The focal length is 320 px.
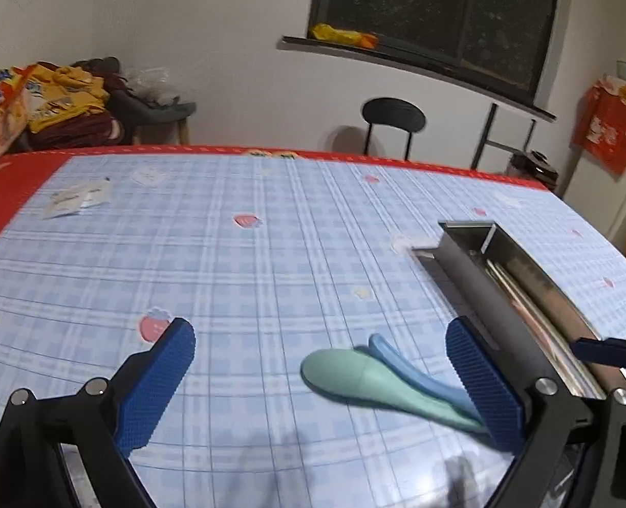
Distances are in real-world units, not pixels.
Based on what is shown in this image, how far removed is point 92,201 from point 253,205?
0.20 meters

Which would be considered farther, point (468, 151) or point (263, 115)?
point (468, 151)

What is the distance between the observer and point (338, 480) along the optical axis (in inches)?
5.70

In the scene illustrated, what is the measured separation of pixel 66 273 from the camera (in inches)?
8.72

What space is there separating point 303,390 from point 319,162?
0.38 metres

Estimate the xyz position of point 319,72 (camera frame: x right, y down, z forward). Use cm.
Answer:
(2.2, -69.6, 107.0)

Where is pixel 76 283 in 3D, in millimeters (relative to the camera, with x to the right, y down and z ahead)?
(-206, 29, 217)

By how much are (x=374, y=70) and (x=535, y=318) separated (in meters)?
1.16

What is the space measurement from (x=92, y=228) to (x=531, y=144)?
1.99 metres

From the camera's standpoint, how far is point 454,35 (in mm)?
1120

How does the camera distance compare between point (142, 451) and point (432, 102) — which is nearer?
point (142, 451)

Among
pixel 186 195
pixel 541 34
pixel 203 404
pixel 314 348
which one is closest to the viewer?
pixel 203 404

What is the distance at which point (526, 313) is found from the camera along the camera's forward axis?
9.70 inches

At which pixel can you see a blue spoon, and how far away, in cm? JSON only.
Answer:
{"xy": [411, 366], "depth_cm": 20.5}

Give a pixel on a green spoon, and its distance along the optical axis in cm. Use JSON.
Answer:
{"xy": [347, 374], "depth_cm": 18.6}

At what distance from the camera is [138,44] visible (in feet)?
2.76

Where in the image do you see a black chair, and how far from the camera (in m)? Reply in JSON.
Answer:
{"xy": [393, 115], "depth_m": 1.043}

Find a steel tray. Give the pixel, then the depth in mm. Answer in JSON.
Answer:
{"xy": [484, 279], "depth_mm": 250}

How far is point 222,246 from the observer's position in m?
0.29

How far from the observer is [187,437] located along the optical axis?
0.15 meters

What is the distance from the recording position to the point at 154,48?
86.8cm
